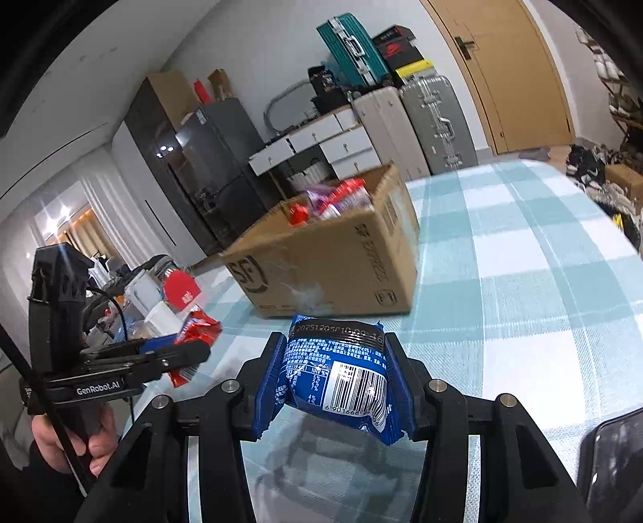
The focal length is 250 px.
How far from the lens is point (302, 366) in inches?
3.84

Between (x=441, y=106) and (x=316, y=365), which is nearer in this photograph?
(x=316, y=365)

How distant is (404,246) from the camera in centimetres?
23.0

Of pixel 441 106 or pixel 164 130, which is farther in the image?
pixel 164 130

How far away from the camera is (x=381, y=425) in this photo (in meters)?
0.085

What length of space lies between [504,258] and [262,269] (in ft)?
0.891

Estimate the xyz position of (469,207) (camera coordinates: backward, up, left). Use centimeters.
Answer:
(-33.5, 11.2, -21.9)

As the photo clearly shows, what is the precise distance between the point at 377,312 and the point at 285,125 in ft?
8.749

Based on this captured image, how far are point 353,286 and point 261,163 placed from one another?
2.319 metres

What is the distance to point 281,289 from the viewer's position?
276mm

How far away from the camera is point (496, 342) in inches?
6.33

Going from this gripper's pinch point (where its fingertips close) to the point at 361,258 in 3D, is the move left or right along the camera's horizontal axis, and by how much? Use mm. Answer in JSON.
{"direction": "right", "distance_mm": 25}

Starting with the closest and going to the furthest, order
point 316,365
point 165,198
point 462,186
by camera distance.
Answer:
1. point 316,365
2. point 462,186
3. point 165,198

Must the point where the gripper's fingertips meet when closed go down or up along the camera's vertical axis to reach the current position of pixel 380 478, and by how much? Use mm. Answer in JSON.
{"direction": "down", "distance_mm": 98}

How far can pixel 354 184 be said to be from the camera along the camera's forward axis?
0.284 meters

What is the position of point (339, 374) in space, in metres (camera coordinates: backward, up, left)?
(-0.093, -0.038, -0.003)

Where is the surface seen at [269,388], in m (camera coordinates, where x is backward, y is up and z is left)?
(-0.082, -0.040, 0.022)

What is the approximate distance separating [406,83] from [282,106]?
4.445ft

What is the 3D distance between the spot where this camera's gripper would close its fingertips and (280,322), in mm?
207

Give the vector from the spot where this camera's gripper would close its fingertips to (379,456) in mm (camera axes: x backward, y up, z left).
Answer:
(-8, -88, -33)

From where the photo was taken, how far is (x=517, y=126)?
5.181 feet

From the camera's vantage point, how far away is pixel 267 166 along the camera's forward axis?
213.6cm

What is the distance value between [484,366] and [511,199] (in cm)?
29.3

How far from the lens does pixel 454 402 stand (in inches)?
2.54

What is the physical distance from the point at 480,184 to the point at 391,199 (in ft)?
0.979

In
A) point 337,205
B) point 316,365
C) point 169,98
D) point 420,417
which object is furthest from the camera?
point 169,98

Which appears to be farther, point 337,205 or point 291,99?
point 291,99
